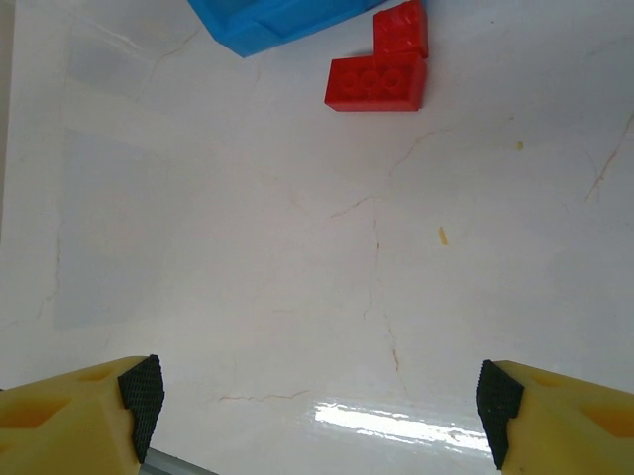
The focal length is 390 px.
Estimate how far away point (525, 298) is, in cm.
21.8
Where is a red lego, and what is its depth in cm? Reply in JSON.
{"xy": [386, 81], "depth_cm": 25.1}
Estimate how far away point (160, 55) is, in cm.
42.4
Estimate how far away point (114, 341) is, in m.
0.434
